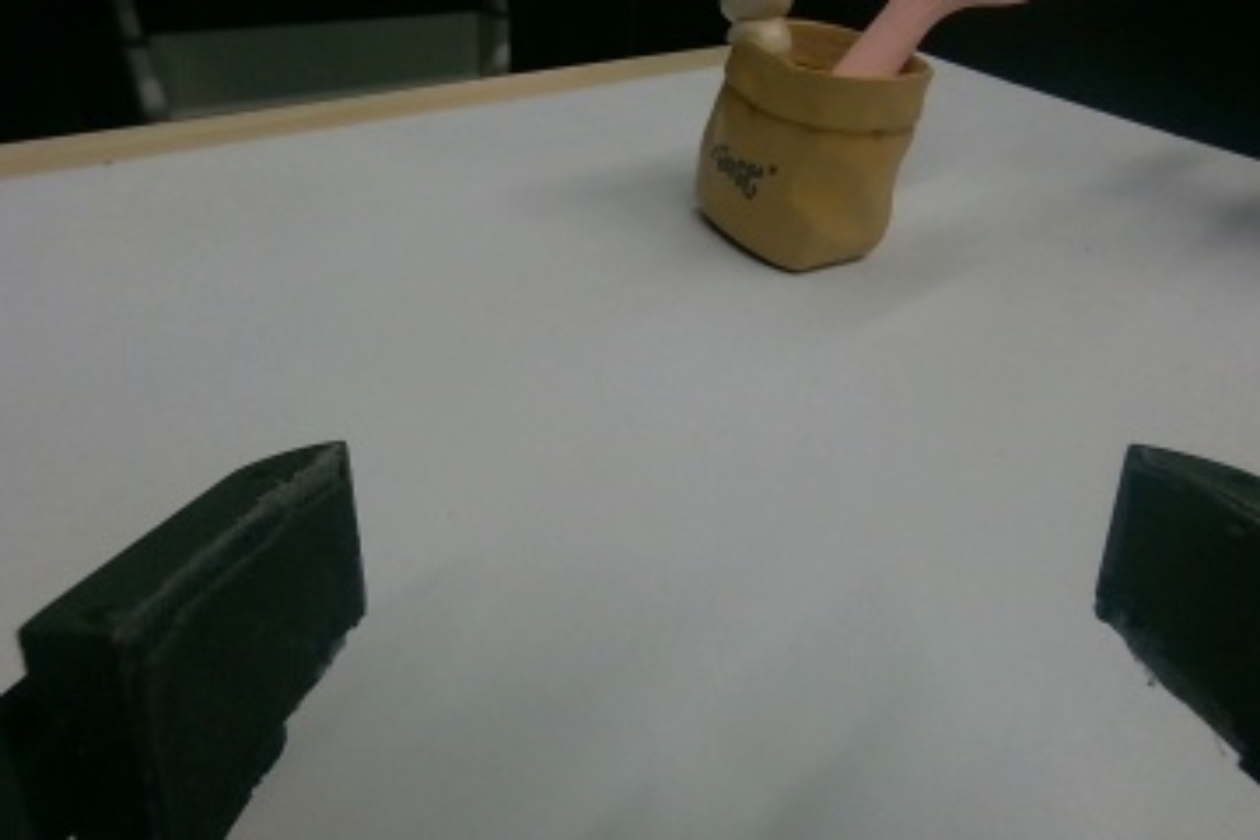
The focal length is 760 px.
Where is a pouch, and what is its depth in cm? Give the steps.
Position in the image: (810, 145)
Edges: (711, 113), (899, 169)
Apparent size = √((899 − 711)² + (169 − 113)²) = 196 px
Real size ≈ 7.8 cm
Depth = focal length × real size ÷ apparent size = 760 × 7.8 ÷ 196 = 30.2 cm
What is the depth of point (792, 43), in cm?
31.7
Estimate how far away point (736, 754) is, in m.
0.152
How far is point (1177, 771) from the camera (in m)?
0.161
